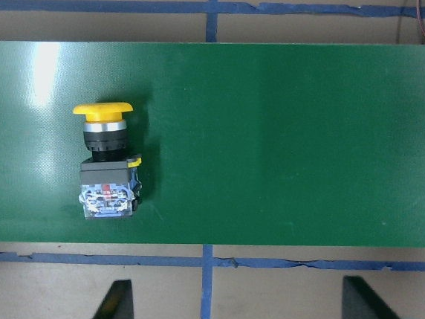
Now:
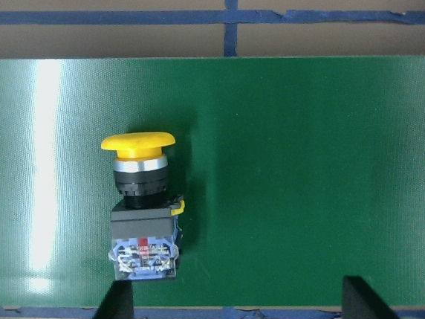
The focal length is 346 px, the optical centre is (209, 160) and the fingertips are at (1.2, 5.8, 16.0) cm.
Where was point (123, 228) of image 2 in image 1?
[90, 176]
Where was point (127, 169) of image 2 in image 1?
[93, 129]
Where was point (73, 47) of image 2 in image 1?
[72, 30]
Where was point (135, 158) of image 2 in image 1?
[99, 120]
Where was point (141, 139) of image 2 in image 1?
[103, 105]
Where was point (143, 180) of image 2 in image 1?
[105, 138]
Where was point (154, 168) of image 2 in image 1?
[114, 129]
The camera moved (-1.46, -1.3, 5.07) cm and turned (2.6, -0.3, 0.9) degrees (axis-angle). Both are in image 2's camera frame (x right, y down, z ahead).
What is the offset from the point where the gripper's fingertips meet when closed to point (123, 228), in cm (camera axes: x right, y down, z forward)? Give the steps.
In image 1: (90, 176)
Lens distortion: small
With the camera's turn undone = (90, 176) rotated by (-2.6, 0.3, -0.9) degrees = (92, 194)
Shift in y = 194 - 228 = -34 px
Pixels from centre = 194 - 160 = 34 px
Depth = (focal length × move down - pixels from centre × move ahead) / shift = (346 × (-1.3) - 34 × 5.07) / (-34) = (-449.8 - 172.38) / (-34) = -622.18 / (-34) = 18.3 cm
Right of the camera = (x - centre x) × depth / focal length = (123 - 209) × 18.3 / 346 = -4.5 cm
Down from the camera = (y - centre y) × depth / focal length = (228 - 160) × 18.3 / 346 = 3.6 cm
Offset = (right, down, depth) - fingertips = (-4.5, 3.6, 18.3) - (1.2, 5.8, 16.0) = (-5.7, -2.2, 2.3) cm
Between the fingers? no
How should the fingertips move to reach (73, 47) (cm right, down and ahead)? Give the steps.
In image 1: (72, 30)
Lens distortion: small
With the camera's turn undone = (72, 30) rotated by (-2.6, 0.3, -0.9) degrees = (74, 50)
Shift in y = 50 - 47 = 3 px, too small to triangulate
Depth ≈ 26.7 cm
Right of the camera = (x - centre x) × depth / focal length = (73 - 209) × 26.7 / 346 = -10.5 cm
Down from the camera = (y - centre y) × depth / focal length = (47 - 160) × 26.7 / 346 = -8.7 cm
Offset = (right, down, depth) - fingertips = (-10.5, -8.7, 26.7) - (1.2, 5.8, 16.0) = (-11.7, -14.5, 10.7) cm
Between the fingers? no
